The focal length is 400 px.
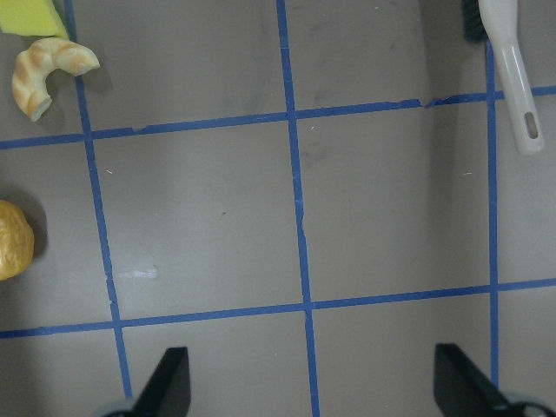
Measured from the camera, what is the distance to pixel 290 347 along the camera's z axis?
1.707ft

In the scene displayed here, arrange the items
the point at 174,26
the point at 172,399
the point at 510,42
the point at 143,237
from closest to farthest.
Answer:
1. the point at 172,399
2. the point at 510,42
3. the point at 174,26
4. the point at 143,237

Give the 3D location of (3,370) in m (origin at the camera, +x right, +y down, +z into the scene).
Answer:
(-0.366, 0.216, 0.521)

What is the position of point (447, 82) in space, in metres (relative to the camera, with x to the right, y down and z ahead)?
(0.194, -0.146, 0.473)

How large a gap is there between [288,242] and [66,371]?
338 mm

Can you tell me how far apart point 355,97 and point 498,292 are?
307 millimetres

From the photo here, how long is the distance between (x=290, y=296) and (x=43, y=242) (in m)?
0.315

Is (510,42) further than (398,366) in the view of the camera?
No

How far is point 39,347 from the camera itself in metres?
0.517

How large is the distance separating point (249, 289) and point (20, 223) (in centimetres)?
28.1

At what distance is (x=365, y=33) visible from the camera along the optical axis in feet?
1.522

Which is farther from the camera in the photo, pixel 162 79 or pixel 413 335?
pixel 413 335

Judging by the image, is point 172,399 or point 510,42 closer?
point 172,399

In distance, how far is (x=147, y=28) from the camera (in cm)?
46.1

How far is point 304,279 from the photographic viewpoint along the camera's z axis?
507 mm

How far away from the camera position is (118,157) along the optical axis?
1.580 feet

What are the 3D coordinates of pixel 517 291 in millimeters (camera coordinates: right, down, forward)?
(299, 110, 512)

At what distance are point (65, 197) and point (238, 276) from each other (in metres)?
0.232

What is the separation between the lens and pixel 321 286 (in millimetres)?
508

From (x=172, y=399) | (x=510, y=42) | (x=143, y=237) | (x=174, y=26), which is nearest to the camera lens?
(x=172, y=399)

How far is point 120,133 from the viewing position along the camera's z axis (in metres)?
0.478

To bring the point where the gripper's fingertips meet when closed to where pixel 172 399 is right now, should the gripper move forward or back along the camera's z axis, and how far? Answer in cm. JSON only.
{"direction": "back", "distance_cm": 3.8}

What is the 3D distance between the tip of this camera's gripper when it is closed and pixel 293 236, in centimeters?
34.0

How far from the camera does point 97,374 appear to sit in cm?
52.4

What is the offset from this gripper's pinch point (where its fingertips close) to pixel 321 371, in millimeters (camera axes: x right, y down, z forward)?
(39, 157, 366)

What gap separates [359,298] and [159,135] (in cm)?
31.8

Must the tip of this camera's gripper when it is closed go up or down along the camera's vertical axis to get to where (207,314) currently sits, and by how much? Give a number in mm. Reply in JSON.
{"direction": "down", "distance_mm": 79}
